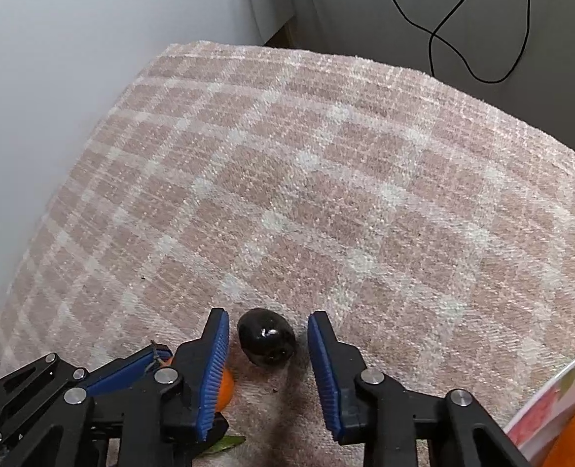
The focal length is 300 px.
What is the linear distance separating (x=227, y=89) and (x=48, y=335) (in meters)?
0.219

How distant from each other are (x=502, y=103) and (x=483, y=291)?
43.5cm

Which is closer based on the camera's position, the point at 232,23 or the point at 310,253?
the point at 310,253

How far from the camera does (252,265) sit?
0.146m

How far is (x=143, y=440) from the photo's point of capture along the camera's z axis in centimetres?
5.0

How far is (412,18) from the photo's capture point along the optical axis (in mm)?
322

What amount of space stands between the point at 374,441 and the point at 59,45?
1.087ft

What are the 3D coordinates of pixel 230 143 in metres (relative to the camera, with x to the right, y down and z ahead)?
(-0.034, -0.055, 0.177)

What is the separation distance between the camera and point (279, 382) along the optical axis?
0.404 ft

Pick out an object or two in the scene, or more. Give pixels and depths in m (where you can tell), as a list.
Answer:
- mandarin (228, 390): 0.116 m
- white flowered bowl (558, 384)
- checked cloth (361, 177): 0.150 m

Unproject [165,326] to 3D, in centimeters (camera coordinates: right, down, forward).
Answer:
(-6.3, 4.8, 14.3)

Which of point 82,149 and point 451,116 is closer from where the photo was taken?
point 451,116

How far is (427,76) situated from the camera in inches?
6.56

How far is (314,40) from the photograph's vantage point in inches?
18.56

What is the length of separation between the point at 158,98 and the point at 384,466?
26.5 centimetres

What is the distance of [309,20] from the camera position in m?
0.436

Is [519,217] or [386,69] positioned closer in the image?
[519,217]

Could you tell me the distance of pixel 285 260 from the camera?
0.144m
